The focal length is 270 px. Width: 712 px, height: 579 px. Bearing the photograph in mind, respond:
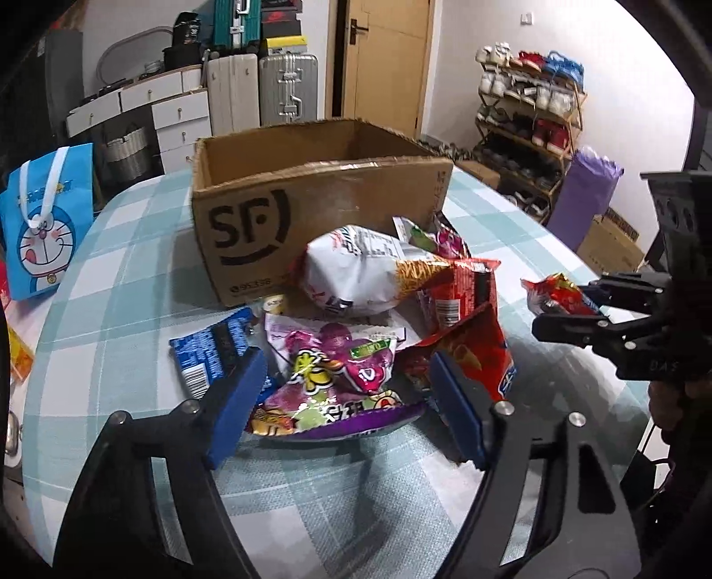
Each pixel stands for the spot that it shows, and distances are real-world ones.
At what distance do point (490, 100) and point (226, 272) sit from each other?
8.554 ft

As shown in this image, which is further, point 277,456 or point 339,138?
point 339,138

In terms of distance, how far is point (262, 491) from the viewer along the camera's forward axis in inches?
5.82

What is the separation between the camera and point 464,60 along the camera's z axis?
78.40 inches

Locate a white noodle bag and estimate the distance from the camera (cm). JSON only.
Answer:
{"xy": [356, 272], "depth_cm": 19.8}

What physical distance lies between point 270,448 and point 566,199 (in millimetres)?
2028

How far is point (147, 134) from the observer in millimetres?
1586

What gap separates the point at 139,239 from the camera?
35.9cm

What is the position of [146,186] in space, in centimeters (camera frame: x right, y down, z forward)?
(-50.5, -23.6, 52.1)

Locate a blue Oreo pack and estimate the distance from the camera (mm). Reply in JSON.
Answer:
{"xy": [209, 352], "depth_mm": 194}

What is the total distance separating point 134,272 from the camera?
0.992 ft

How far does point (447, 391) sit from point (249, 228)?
0.19 metres

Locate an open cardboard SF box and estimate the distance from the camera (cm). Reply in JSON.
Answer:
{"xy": [321, 196], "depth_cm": 22.2}

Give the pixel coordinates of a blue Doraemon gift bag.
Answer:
[40, 232]

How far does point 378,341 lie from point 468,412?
0.391 ft

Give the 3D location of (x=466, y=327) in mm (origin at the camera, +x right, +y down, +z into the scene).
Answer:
(79, 31, 169)

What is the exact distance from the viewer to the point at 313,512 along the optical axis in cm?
14.0

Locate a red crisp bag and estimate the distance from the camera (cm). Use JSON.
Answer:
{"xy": [472, 343], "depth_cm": 16.6}

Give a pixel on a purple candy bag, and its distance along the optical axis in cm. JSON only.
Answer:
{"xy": [338, 383], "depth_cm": 16.4}

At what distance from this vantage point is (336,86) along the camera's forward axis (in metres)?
2.33

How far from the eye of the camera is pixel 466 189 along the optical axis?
1.799ft

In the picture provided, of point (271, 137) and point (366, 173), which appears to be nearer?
point (366, 173)

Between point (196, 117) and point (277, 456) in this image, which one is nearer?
point (277, 456)
